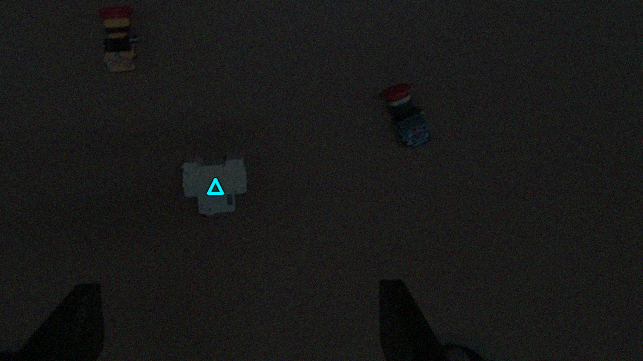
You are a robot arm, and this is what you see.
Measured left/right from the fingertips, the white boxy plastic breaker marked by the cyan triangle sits 5.5 cm left.
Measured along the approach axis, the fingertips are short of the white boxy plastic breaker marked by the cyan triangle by 41.1 cm.
